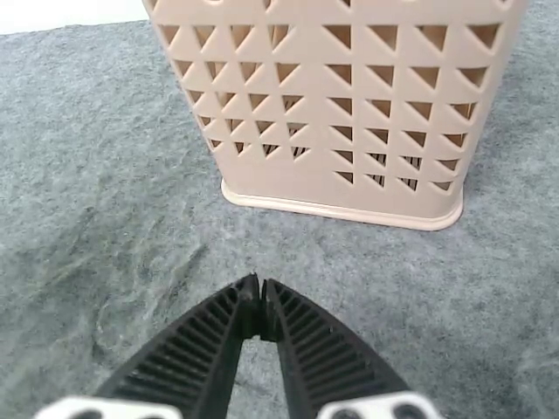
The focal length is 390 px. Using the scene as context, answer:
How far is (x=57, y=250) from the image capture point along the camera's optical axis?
9.10 inches

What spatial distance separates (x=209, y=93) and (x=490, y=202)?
0.516 feet

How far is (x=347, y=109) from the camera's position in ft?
0.536

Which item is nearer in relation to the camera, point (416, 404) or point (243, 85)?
point (416, 404)

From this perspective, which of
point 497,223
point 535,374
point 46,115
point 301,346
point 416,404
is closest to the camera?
point 416,404

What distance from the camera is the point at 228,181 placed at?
0.750 feet

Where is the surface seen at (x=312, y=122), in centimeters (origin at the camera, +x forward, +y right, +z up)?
(17.3, 1.1, 3.9)

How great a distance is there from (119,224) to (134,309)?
58mm

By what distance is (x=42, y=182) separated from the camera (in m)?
0.266

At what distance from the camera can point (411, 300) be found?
0.189 metres

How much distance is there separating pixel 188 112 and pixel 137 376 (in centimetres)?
23.9

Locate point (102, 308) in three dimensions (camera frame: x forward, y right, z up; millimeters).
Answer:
(206, -97, -51)

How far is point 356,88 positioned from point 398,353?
115 millimetres

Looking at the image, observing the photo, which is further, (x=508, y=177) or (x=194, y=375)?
(x=508, y=177)

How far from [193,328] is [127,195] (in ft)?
0.576

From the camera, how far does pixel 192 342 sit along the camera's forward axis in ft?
0.305

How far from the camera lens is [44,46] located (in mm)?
372

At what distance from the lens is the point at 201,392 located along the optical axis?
79mm

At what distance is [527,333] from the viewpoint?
0.568 ft

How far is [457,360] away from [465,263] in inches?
1.92

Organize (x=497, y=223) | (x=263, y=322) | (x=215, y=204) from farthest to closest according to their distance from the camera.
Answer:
(x=215, y=204) > (x=497, y=223) > (x=263, y=322)

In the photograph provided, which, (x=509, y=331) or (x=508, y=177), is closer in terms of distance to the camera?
(x=509, y=331)

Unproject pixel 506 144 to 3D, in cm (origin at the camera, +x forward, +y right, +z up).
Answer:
(23.7, 13.1, 3.9)
